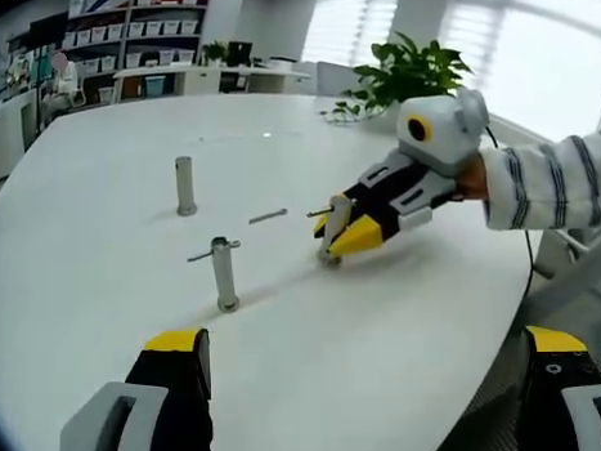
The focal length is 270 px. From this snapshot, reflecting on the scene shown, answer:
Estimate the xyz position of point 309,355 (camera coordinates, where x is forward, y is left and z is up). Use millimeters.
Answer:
(183, -3, -94)

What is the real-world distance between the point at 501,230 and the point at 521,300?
98 millimetres

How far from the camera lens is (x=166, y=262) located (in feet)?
0.78

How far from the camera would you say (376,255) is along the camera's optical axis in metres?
0.29

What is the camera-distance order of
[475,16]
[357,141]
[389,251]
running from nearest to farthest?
[389,251], [357,141], [475,16]

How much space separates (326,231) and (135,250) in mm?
195

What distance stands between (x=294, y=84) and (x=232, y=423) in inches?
135.65

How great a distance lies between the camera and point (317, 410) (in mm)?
147

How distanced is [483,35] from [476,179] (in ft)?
8.54

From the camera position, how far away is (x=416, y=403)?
0.487ft

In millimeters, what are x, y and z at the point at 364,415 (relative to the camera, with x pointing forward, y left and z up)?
(144, -34, -125)

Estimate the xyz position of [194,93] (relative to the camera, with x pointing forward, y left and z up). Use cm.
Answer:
(246.2, 116.8, 132.4)

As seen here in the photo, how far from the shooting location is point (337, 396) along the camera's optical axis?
156 millimetres

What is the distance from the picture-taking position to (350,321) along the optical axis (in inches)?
8.31

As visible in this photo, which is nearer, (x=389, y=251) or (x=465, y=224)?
(x=389, y=251)

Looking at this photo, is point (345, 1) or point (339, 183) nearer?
point (339, 183)

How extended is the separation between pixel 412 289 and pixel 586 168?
0.24 m

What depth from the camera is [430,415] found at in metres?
0.14

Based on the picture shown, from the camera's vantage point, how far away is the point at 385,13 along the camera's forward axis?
95.02 inches

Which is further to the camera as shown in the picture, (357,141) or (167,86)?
(167,86)

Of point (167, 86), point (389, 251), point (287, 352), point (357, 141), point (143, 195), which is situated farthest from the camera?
point (167, 86)

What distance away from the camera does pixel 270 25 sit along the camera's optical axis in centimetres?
435.0

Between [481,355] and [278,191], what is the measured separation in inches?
12.46
